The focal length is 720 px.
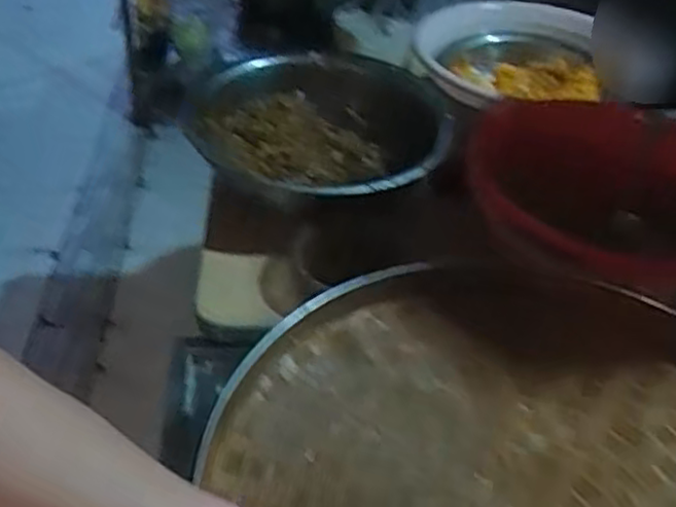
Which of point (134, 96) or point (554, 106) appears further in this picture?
point (134, 96)

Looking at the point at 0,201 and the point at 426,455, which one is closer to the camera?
the point at 426,455

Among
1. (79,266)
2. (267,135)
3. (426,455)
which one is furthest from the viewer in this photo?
(79,266)

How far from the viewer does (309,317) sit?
25.84 inches

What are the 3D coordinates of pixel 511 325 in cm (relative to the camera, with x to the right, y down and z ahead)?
(16.0, 6.6, 68.1)

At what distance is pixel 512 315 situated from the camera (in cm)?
68.2

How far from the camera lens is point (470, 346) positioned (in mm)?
671

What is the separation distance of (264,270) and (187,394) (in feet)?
0.558

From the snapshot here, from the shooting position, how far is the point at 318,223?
901mm

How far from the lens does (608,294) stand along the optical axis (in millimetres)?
665

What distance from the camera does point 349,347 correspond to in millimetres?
651

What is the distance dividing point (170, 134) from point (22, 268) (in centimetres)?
63.7

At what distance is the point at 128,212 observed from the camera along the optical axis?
204.2cm

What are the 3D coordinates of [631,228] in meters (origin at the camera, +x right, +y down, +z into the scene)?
(0.364, -0.032, 0.922)

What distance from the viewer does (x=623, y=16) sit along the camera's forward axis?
1075 mm

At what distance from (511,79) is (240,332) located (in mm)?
609

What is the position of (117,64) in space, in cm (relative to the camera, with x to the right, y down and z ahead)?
(-79.2, -68.0, 251.4)

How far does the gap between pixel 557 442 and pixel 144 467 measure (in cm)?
35.0

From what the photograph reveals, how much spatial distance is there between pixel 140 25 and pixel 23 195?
2.489 feet

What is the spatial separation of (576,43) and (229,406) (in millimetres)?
866

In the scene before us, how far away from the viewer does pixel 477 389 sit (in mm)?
638

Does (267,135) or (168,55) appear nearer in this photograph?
(267,135)

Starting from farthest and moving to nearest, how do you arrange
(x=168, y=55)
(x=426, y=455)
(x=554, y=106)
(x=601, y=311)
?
(x=168, y=55) > (x=554, y=106) > (x=601, y=311) > (x=426, y=455)
